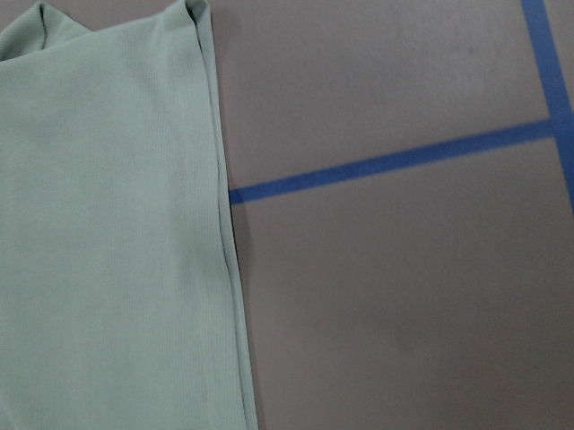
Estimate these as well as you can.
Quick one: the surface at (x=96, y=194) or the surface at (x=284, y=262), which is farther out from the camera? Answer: surface at (x=96, y=194)
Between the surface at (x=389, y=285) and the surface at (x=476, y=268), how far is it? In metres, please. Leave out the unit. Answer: 0.045
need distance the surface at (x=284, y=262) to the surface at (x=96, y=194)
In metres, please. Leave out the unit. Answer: 0.147
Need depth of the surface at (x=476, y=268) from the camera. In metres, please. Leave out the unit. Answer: 0.213
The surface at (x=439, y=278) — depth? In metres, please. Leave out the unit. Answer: 0.218
